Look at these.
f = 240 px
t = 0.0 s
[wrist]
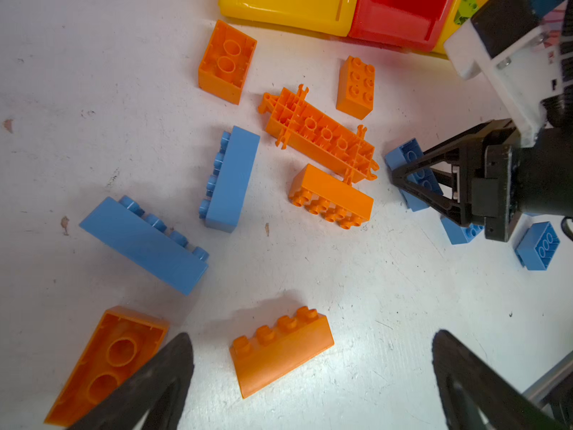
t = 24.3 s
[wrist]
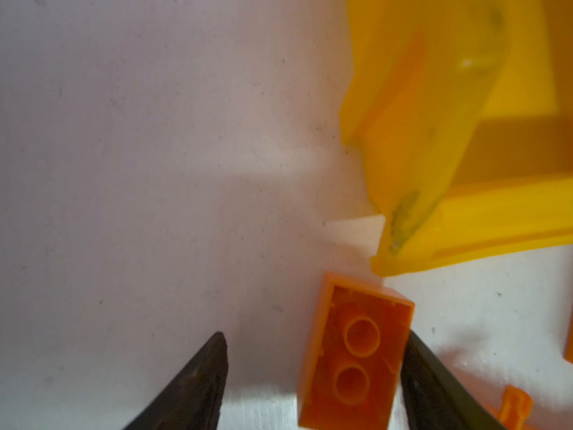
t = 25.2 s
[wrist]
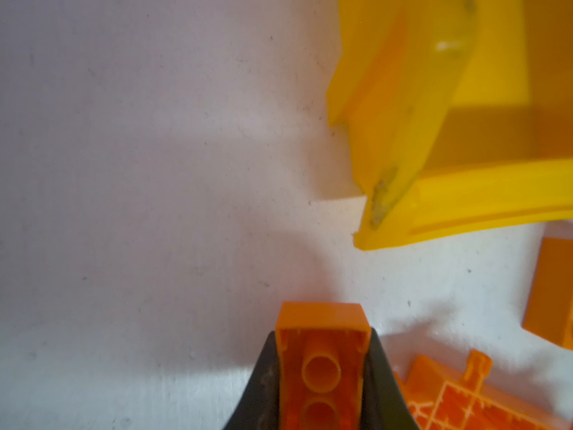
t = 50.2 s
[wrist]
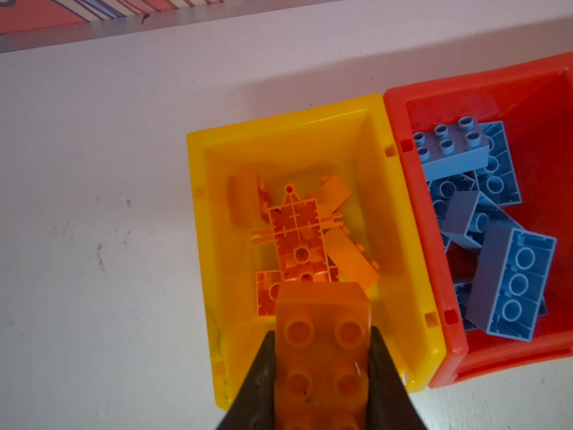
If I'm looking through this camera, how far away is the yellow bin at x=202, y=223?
0.142 m
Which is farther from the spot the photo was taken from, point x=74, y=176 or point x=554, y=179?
Point x=74, y=176
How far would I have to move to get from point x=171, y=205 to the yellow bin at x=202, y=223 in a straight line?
0.106 m
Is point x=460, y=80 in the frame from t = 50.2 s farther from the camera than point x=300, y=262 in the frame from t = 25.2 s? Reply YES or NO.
YES
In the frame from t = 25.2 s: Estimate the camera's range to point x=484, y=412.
0.096 m
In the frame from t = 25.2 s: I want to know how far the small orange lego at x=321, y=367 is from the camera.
0.077 m
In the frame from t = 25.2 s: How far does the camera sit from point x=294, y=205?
0.112 m
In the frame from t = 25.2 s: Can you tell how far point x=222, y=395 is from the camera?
0.113 m
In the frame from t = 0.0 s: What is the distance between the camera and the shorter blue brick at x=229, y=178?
0.162 m
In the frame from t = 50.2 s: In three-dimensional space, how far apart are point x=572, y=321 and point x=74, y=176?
0.414 m
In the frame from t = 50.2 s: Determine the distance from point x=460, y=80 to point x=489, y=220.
0.090 m
